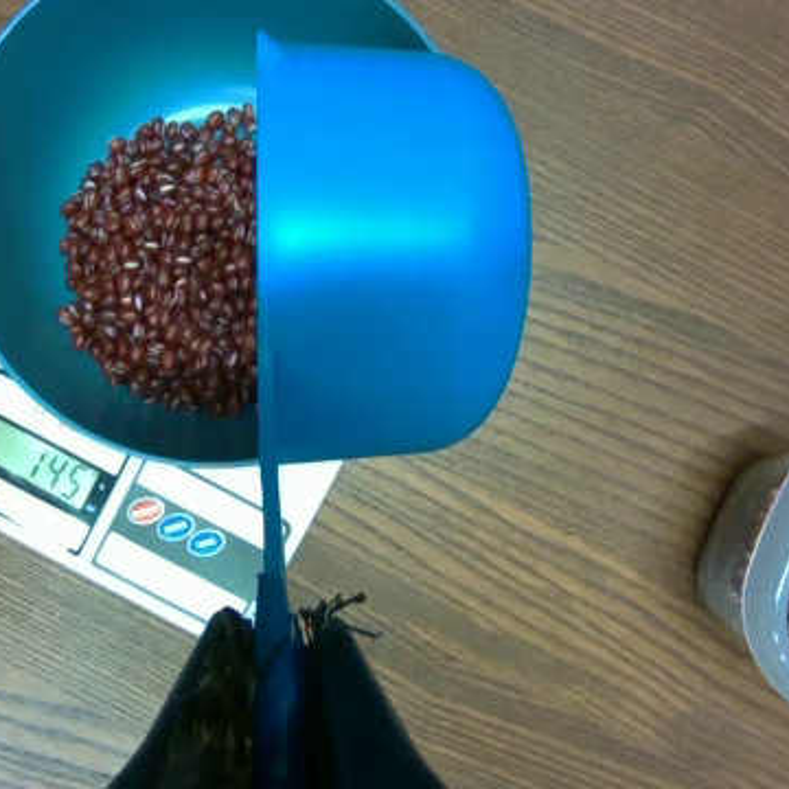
Input: Figure out the distance from the fingertips to the white scale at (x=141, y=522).
Output: 215 mm.
Input: Can you tell me the distance from the gripper's fingers to the bowl at (x=93, y=66)?
Output: 229 mm.
